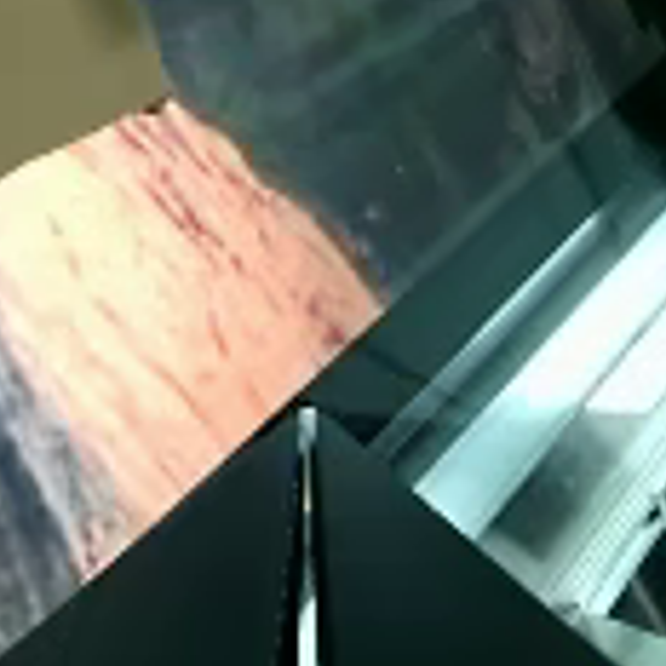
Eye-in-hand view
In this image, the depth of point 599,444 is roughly 0.73 meters.
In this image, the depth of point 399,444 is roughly 0.65 meters.
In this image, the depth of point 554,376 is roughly 0.72 meters.
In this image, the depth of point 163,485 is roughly 0.56 meters.
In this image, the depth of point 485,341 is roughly 0.70 meters.
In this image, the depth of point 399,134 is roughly 0.68 meters.
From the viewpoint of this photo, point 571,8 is 0.80 meters away.
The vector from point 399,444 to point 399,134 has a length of 0.15 meters.
